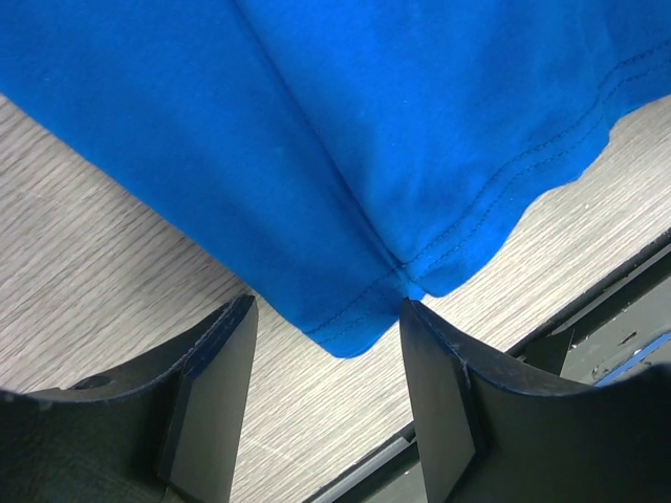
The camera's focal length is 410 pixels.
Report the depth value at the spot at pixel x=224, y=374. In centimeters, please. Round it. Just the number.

10

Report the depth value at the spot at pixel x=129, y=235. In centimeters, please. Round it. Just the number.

13

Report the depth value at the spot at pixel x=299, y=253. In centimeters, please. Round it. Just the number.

14

